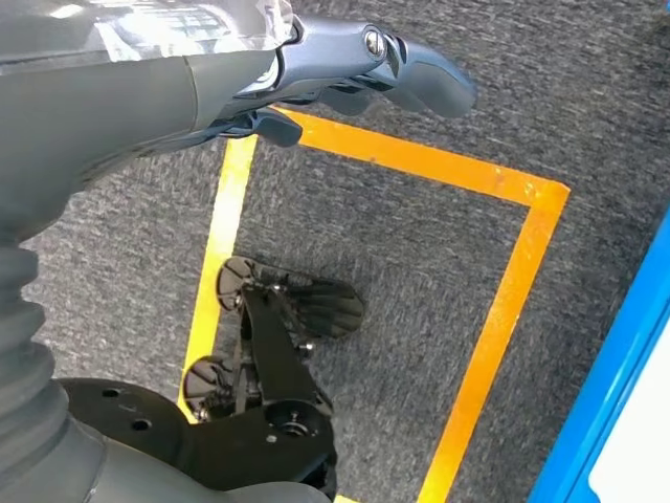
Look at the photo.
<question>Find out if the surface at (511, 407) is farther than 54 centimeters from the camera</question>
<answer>no</answer>
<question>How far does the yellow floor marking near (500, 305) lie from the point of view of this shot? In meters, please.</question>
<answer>approx. 0.307 meters</answer>
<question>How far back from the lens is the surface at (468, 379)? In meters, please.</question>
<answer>approx. 0.325 meters</answer>
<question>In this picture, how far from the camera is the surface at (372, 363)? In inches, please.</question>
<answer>approx. 12.9 inches</answer>
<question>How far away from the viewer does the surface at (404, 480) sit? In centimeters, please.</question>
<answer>approx. 35.4 centimeters</answer>
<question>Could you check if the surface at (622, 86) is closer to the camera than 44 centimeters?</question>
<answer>yes</answer>
